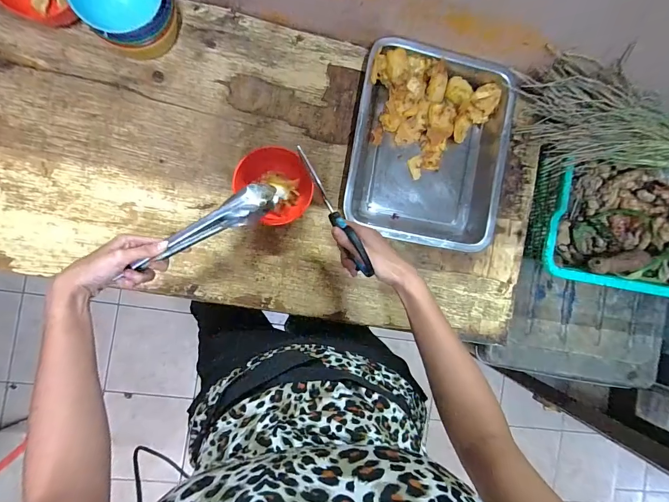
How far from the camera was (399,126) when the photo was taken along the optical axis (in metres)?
0.551

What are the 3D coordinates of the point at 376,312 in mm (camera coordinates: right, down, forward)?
(69, 101, 568)

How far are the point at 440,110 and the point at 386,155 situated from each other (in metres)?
0.107

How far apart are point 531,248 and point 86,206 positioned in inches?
29.69

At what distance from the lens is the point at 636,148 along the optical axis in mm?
591

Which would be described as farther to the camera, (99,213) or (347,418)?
(99,213)

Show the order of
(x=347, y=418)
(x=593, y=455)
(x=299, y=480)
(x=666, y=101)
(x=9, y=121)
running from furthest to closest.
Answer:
(x=593, y=455) → (x=666, y=101) → (x=9, y=121) → (x=347, y=418) → (x=299, y=480)

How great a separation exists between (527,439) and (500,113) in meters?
1.503

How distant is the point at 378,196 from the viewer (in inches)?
22.42

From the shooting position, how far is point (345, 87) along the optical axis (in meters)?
0.557

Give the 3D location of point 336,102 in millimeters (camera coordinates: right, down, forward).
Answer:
(3, -239, 557)

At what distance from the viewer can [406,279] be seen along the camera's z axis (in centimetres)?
42.2

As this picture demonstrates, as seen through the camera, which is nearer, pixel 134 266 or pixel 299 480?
pixel 299 480

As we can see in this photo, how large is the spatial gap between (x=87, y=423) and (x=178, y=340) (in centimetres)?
84.1

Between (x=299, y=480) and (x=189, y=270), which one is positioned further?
(x=189, y=270)

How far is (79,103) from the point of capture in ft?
1.644

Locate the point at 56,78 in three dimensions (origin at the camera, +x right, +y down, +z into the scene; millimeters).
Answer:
(-401, -249, 499)

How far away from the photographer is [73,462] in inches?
12.25

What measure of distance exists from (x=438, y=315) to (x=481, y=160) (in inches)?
12.45

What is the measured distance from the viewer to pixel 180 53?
52.4 centimetres

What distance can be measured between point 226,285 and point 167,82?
12.57 inches

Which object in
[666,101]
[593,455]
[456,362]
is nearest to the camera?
[456,362]

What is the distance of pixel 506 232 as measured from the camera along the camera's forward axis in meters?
0.601
